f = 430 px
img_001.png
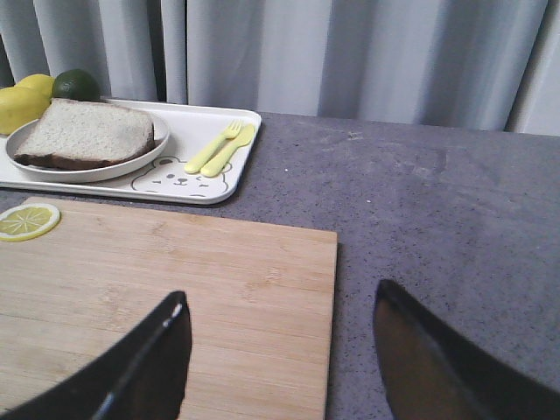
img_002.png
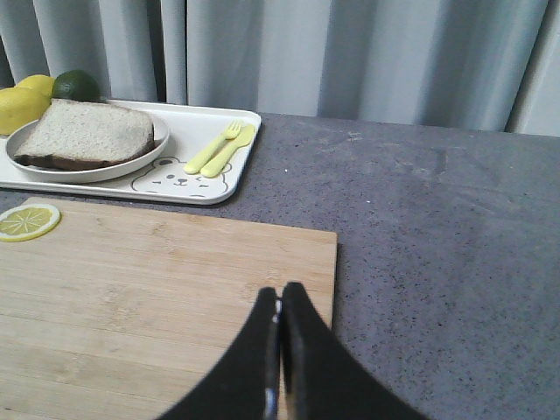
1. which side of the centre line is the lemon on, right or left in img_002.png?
left
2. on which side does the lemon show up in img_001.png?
left
